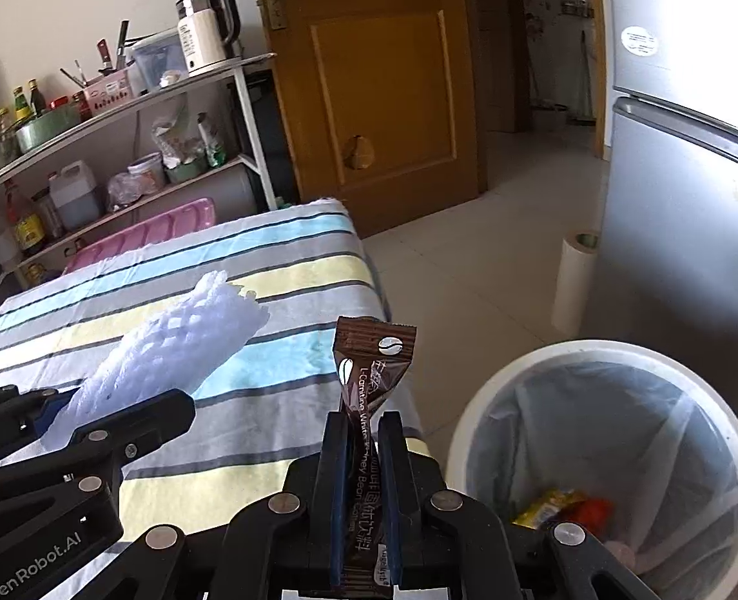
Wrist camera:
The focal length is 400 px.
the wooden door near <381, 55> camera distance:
115.1 cm.
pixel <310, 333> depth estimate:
28.5 cm.
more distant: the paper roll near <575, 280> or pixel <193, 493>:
The paper roll near <575, 280>.
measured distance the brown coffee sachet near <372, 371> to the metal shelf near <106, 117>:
111.2 cm.
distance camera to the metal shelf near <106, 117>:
80.9 cm.
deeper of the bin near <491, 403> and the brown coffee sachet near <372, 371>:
The bin.
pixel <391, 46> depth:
114.9 cm.
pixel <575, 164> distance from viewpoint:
199.4 cm.
